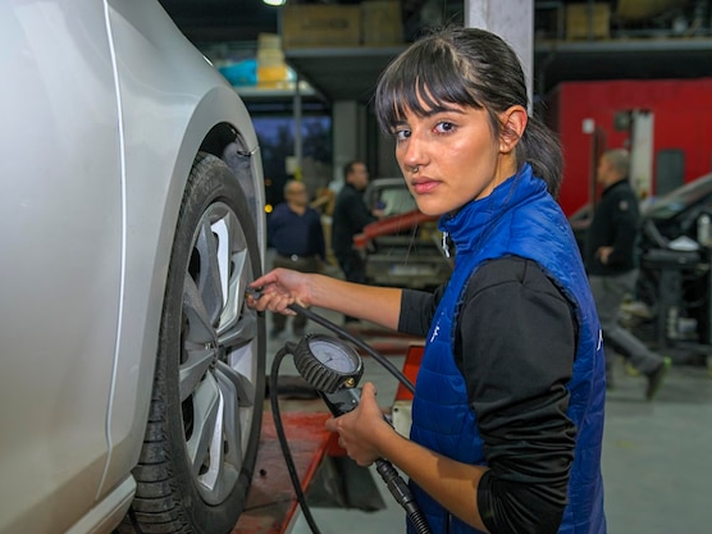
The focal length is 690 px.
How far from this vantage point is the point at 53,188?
0.85 metres

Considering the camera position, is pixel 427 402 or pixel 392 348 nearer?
pixel 427 402

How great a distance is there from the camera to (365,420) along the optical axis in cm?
107

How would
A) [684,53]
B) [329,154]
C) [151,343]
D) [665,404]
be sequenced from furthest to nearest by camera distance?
[329,154]
[684,53]
[665,404]
[151,343]

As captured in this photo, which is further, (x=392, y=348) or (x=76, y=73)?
(x=392, y=348)

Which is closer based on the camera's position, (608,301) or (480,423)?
(480,423)

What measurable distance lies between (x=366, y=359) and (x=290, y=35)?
6822 mm

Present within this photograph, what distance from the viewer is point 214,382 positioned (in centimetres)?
145

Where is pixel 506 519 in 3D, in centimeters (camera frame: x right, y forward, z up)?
(19, 87, -32)

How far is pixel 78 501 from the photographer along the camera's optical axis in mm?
937

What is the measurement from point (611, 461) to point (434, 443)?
258cm

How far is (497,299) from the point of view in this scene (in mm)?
859

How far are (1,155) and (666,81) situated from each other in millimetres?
8734

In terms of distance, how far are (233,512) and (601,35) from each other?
28.5 ft

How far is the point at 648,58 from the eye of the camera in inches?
364

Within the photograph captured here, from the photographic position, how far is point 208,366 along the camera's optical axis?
4.59 ft

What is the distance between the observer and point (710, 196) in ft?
17.5

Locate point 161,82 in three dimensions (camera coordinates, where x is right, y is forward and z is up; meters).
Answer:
(-0.33, 1.16, 0.31)

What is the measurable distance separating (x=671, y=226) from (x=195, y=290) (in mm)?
4919

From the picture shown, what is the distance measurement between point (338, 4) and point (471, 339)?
8.14 m

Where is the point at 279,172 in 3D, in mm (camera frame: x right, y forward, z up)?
(-1296, 11706, 1614)

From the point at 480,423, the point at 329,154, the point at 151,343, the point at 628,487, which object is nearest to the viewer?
the point at 480,423

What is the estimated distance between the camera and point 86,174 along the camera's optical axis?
2.99 ft
